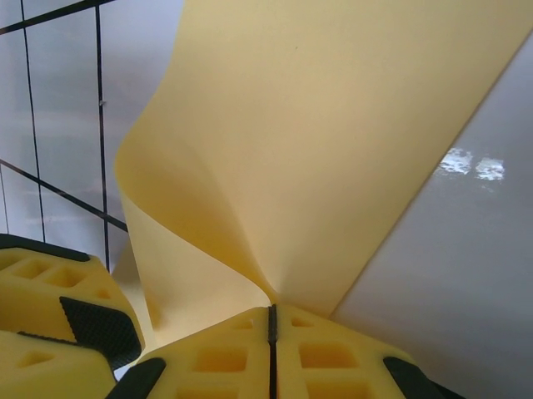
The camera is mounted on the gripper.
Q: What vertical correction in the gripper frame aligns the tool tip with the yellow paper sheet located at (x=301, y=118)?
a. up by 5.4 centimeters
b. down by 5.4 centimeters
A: a. up by 5.4 centimeters
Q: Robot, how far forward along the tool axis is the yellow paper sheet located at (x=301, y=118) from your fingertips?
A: 1.9 centimeters
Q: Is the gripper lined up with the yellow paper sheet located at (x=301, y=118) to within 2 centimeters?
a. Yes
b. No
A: b. No
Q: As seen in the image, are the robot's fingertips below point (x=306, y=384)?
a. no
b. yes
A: a. no
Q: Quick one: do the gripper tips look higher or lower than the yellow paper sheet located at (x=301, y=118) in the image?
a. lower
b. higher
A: a. lower
